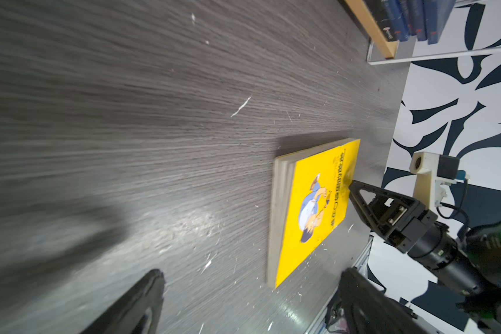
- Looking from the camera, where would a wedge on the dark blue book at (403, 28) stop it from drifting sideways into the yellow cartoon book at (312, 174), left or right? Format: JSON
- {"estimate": "left"}
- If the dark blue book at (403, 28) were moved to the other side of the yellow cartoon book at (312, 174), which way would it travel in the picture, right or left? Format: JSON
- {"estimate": "left"}
